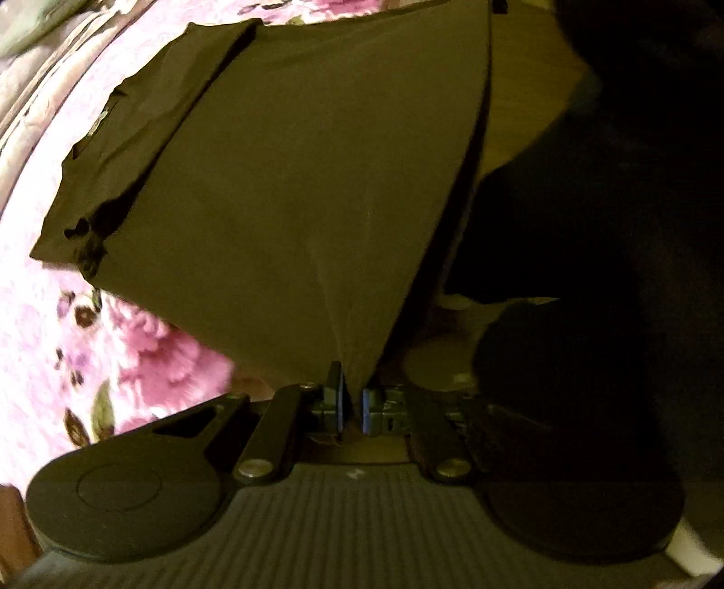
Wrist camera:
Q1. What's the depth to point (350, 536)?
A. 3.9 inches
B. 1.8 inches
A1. B.

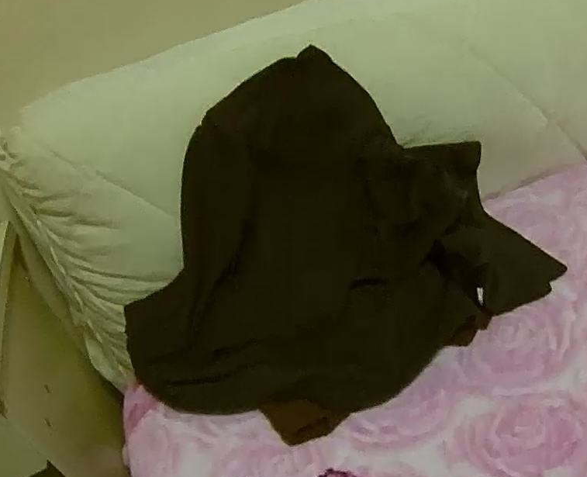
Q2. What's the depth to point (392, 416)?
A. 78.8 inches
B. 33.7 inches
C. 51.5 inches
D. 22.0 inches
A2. D.

